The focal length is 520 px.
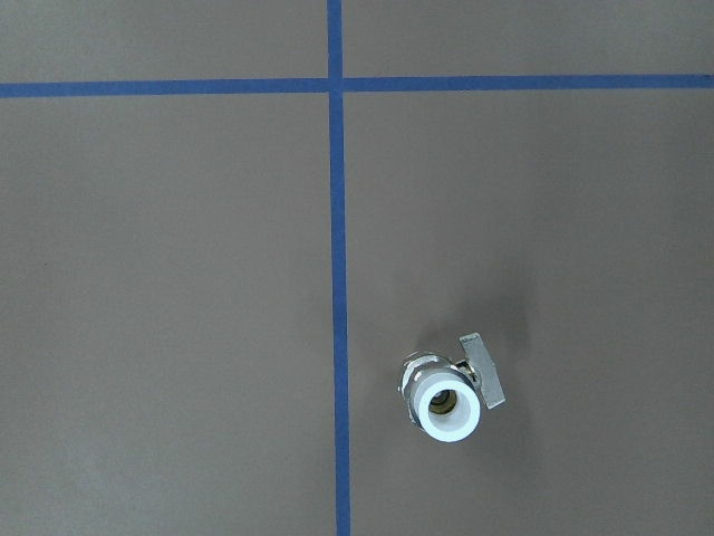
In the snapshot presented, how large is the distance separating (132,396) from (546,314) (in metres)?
0.305

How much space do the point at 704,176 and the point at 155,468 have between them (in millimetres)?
451

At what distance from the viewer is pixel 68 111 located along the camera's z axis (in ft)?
1.199

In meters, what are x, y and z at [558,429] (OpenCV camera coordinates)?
(0.147, 0.117, 0.379)

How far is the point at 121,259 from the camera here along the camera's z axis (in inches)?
14.54

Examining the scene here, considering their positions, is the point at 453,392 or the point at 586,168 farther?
the point at 586,168

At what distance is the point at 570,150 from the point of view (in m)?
0.373

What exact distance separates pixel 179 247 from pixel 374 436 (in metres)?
0.196

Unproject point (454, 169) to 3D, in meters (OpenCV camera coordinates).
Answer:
(0.070, -0.072, 0.372)

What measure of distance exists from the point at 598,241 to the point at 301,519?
296mm

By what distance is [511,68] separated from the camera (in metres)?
0.371

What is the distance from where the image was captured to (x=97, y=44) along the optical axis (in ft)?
1.196

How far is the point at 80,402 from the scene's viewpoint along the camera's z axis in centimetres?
37.2

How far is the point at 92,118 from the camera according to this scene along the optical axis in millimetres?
366

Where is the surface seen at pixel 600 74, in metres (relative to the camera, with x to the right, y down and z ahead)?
(0.175, -0.141, 0.372)

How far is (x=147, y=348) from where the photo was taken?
372 mm

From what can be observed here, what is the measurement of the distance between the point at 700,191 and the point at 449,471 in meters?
0.274

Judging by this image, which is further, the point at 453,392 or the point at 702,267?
the point at 702,267

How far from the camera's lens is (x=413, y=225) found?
0.372 metres

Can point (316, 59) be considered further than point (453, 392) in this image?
Yes

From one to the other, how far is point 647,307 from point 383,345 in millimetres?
195
